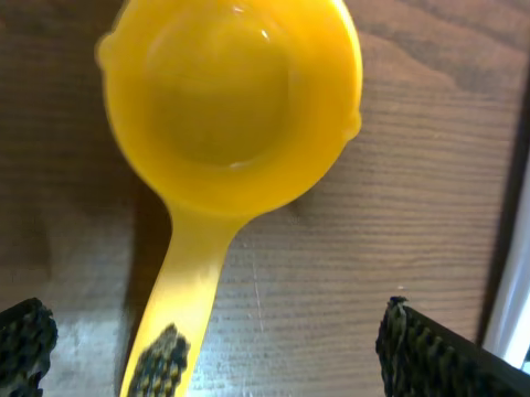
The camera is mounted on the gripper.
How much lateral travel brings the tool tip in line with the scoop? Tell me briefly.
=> Best guess: 0.5 cm to the right.
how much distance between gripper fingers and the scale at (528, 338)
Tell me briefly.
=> The scale is 14.2 cm away.
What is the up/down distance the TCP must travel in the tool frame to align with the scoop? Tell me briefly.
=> I'd say 5.7 cm up.
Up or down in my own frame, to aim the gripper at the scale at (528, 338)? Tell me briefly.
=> The gripper should go down.
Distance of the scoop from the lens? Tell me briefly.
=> About 11.4 cm from the camera.
